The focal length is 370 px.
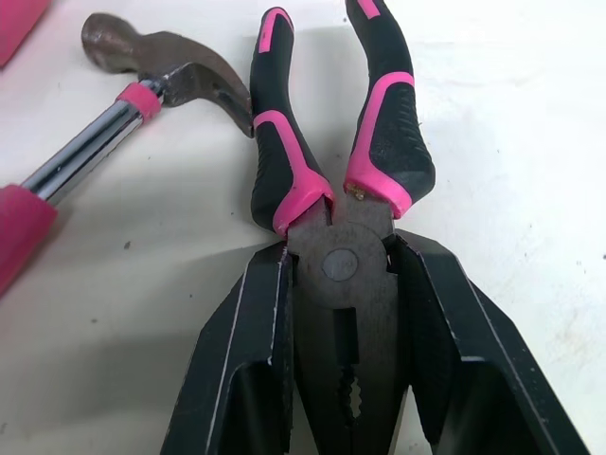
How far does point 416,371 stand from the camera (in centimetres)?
7.4

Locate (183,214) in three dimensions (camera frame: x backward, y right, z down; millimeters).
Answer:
(-108, -35, -3)

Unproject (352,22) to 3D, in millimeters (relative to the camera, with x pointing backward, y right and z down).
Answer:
(-129, 17, -71)

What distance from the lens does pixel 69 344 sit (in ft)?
0.294

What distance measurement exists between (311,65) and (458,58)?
0.206ft

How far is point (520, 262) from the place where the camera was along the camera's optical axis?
105 mm

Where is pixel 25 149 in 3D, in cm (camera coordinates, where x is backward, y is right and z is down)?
(-11.2, -8.5, -2.3)

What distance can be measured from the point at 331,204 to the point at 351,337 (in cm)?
3.2

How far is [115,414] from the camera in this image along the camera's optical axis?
8.3cm

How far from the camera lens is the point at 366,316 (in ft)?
0.255

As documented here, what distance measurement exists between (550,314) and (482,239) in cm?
2.6

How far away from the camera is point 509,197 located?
11.6 cm

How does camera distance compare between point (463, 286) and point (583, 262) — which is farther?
point (583, 262)

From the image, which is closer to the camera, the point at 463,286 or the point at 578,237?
the point at 463,286

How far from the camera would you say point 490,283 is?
10.2 centimetres

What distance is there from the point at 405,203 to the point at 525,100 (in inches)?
3.54

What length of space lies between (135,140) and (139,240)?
0.036m

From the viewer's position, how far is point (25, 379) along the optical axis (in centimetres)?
8.5

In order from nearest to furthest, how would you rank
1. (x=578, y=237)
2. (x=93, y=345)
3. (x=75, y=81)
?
(x=93, y=345), (x=578, y=237), (x=75, y=81)

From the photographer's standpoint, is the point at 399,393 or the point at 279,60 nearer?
the point at 399,393

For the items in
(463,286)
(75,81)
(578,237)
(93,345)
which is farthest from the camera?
(75,81)

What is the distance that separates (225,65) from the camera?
5.12 inches

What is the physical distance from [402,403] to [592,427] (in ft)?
0.161
